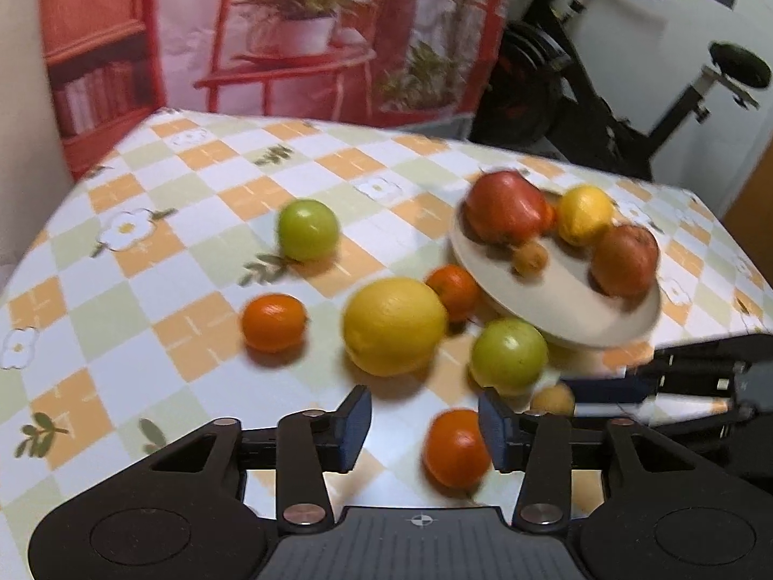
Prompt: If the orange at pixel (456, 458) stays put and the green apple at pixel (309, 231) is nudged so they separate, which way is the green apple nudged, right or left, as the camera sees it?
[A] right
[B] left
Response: [B] left

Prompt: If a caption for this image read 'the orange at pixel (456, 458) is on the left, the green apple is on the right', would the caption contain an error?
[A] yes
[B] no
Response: [A] yes

